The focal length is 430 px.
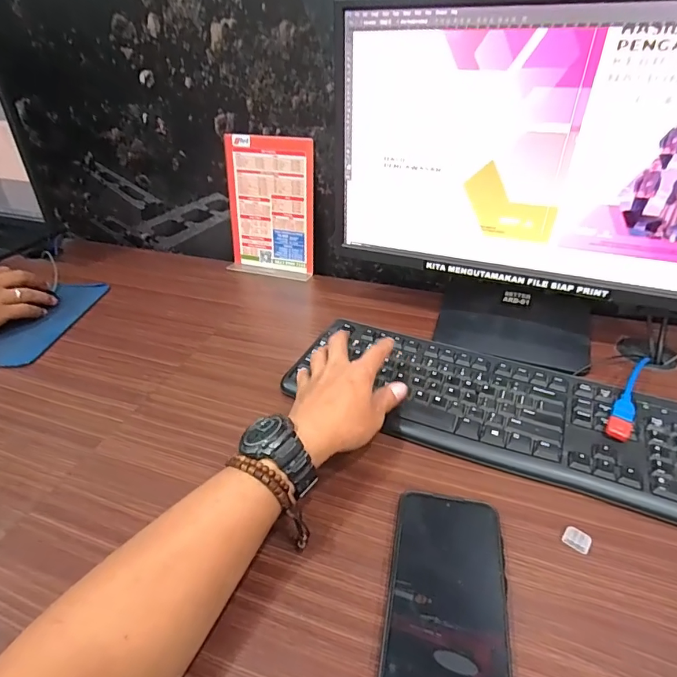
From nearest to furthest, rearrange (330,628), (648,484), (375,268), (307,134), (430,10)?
1. (330,628)
2. (648,484)
3. (430,10)
4. (307,134)
5. (375,268)

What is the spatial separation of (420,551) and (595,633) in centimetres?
12.3

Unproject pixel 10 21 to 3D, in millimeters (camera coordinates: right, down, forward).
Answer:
(-534, -515, 706)

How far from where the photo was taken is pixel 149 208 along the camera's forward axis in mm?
824

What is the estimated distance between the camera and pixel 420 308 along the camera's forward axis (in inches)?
24.88

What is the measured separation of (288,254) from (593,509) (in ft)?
1.840

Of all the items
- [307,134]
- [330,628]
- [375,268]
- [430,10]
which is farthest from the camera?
[375,268]

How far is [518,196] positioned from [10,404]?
23.53 inches

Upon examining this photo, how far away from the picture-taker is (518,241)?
1.692 feet

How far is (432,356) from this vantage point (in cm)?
51.4

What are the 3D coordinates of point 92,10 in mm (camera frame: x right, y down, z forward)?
(-370, -495, 654)

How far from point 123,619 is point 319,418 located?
0.586 feet

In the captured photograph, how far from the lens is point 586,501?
366 mm

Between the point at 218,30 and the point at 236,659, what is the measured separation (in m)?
0.731

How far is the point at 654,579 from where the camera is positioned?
1.050 feet

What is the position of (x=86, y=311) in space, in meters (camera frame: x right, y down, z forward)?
(-0.374, -0.041, 0.644)

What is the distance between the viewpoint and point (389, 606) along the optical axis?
0.301 m

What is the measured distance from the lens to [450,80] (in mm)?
464

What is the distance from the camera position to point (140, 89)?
0.698 m

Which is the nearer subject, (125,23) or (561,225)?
(561,225)

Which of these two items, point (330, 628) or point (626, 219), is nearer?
point (330, 628)

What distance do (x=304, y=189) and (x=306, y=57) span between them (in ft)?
0.573
